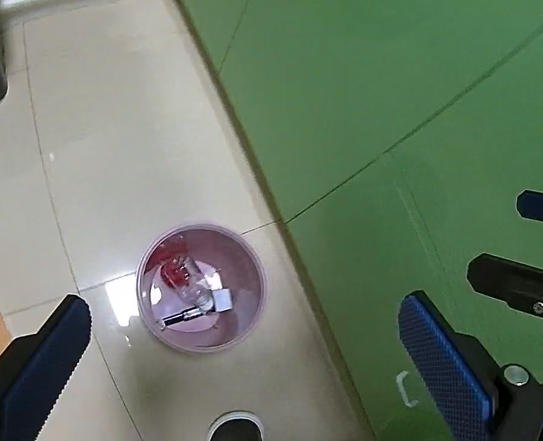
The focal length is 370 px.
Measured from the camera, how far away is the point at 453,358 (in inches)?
3.13

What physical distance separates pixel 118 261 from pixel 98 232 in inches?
2.99

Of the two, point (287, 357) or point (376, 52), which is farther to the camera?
point (287, 357)

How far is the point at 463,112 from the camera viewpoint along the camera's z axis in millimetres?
344

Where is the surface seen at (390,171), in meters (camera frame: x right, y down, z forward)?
(0.161, -0.063, 0.477)

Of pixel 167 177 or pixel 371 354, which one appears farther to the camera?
pixel 167 177

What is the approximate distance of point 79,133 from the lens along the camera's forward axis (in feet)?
2.47

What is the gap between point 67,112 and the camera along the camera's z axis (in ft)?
2.48

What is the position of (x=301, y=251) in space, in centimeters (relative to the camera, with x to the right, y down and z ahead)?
(6.4, 6.6, 78.4)

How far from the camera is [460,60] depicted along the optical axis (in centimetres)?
32.1

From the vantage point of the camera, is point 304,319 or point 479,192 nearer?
point 479,192

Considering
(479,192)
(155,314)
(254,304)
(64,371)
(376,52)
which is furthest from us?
(155,314)

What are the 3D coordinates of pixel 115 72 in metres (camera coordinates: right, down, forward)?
(-0.392, -0.372, 0.822)

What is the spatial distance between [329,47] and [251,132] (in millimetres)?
338

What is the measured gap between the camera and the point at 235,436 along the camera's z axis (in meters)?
0.66

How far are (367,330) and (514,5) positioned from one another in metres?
0.57

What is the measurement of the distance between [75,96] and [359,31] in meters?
0.69

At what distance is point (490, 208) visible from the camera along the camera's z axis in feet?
1.16

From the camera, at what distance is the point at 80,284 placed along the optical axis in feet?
2.23

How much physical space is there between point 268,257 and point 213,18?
0.57m

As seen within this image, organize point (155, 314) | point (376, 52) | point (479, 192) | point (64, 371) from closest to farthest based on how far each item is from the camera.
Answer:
point (64, 371) → point (479, 192) → point (376, 52) → point (155, 314)

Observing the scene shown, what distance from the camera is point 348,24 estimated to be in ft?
1.43

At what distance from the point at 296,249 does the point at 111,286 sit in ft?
1.39
